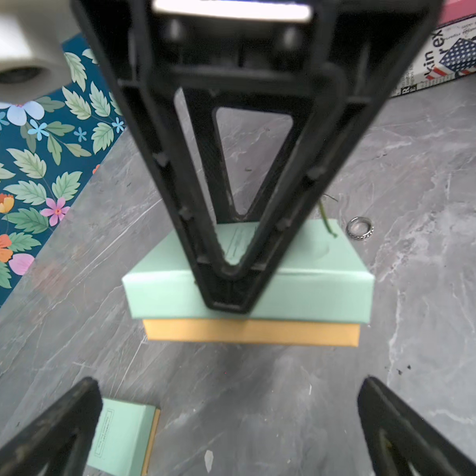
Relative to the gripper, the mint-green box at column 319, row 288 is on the right.
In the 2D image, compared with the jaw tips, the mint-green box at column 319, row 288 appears higher.
